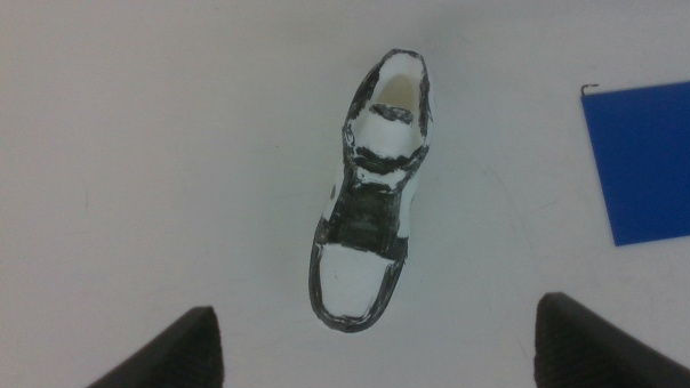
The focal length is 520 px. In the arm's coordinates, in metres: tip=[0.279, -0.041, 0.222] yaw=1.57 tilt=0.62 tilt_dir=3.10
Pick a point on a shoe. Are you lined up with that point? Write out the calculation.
Shoe: pixel (361, 233)
Spot straight below the gripper: (371, 333)
Gap right in the image ≈ -0.003 m
Gap up in the image ≈ 0.051 m
Image right, in the arm's axes = (cos(yaw), sin(yaw)) = (cos(1.57), sin(1.57)) = (0.001, 1.000)
Image up, in the arm's axes = (-sin(yaw), cos(yaw)) = (-1.000, 0.001)
Move = gap right × image right + gap up × image up = -0.003 × (0.001, 1.000) + 0.051 × (-1.000, 0.001) = (-0.051, -0.003) m
Goal = tip + move = (0.279, -0.041) + (-0.051, -0.003) = (0.228, -0.044) m
Distance to move = √((-0.051)² + (-0.003)²) = 0.051 m
Lined up (within 0.02 m)? 0.051 ≥ 0.02, so no
